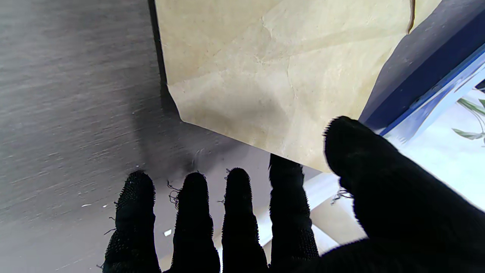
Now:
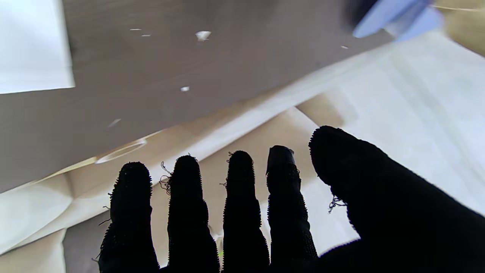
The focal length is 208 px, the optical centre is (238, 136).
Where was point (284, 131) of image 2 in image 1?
hidden
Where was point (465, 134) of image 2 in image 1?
out of view
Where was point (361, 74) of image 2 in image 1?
hidden
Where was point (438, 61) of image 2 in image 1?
[439, 152]
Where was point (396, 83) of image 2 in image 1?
hidden
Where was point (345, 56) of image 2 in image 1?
hidden
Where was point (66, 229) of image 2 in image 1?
out of view
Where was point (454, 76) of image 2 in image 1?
[462, 167]
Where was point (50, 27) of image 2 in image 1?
out of view
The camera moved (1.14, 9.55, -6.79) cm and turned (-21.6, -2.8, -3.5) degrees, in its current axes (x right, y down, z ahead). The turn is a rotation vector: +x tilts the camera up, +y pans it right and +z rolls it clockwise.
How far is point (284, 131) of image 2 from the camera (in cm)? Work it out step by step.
In image 1: hidden, so can't triangulate
Depth: about 60.1 cm
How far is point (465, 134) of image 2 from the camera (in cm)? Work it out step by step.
In image 1: out of view, so can't triangulate
Depth: about 57.4 cm
